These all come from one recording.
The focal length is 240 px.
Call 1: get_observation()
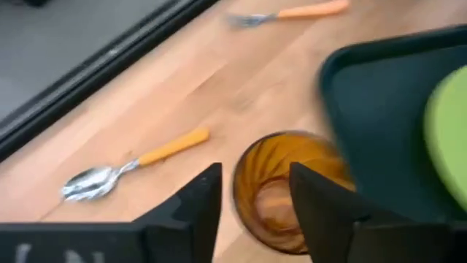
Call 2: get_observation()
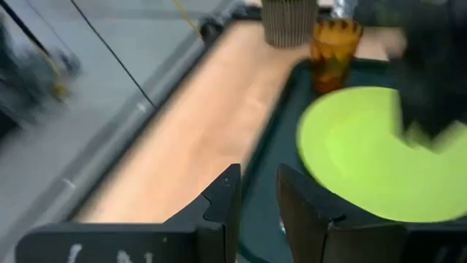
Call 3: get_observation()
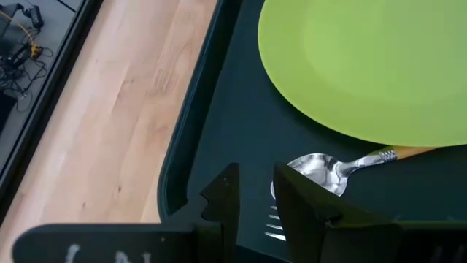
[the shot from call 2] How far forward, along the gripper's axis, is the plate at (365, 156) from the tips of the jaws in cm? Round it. roughly 24 cm
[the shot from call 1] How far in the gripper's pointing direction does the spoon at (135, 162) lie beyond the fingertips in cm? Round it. roughly 19 cm
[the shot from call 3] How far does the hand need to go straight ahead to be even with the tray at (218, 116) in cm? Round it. roughly 15 cm
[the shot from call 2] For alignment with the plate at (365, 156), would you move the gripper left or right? right
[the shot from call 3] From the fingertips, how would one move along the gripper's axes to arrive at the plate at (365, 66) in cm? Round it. 11 cm right, 4 cm up and 13 cm forward
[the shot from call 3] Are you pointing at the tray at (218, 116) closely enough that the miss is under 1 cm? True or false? false
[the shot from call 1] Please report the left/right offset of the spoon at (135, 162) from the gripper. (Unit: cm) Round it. 15 cm left
